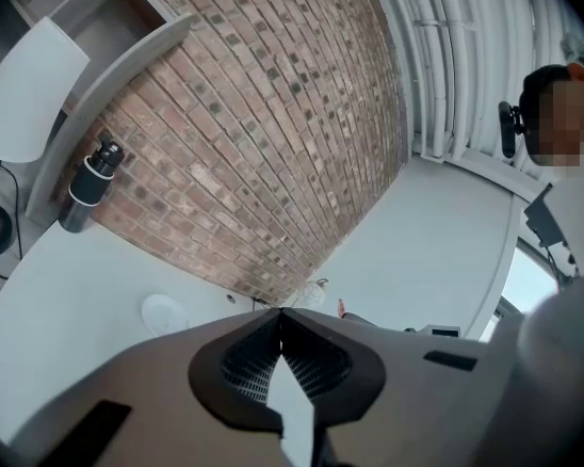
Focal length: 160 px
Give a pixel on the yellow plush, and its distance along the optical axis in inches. I can't tell, because I don't see any yellow plush.
